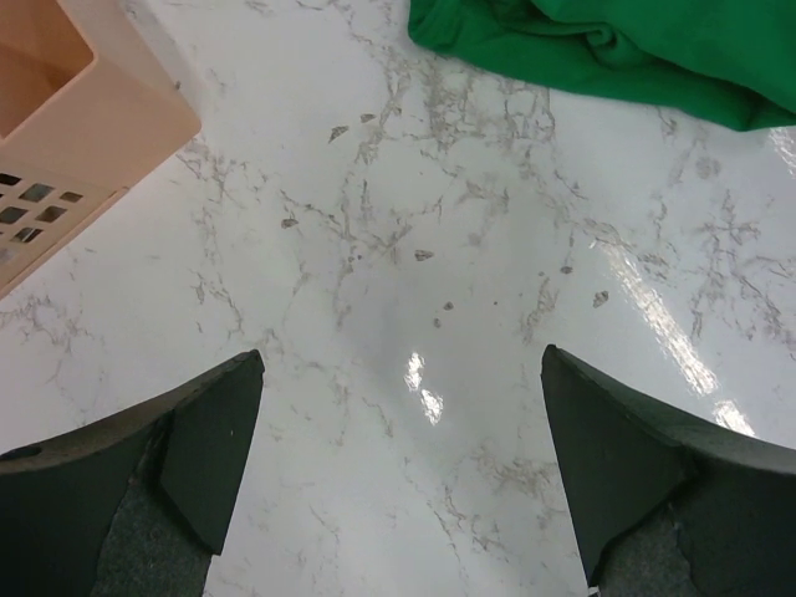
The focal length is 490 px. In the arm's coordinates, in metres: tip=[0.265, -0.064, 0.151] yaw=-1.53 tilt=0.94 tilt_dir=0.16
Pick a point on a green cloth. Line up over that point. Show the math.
Green cloth: pixel (712, 59)
Where the gripper would land: (441, 342)
Offset right in the image ≈ 0.139 m
Offset up in the image ≈ 0.141 m
Image right, in the arm's axes = (cos(yaw), sin(yaw)) = (cos(-1.53), sin(-1.53)) = (0.041, -0.999)
Image up, in the arm's axes = (-sin(yaw), cos(yaw)) = (0.999, 0.041)
Move = offset right · image right + offset up · image up = 0.139 · (0.041, -0.999) + 0.141 · (0.999, 0.041) = (0.147, -0.133) m
Goal = tip + move = (0.265, -0.064) + (0.147, -0.133) = (0.412, -0.197) m
Length of the move = √(0.147² + (-0.133)²) = 0.198 m
Lined up before moving (within 0.02 m)? 0.198 ≥ 0.02, so no
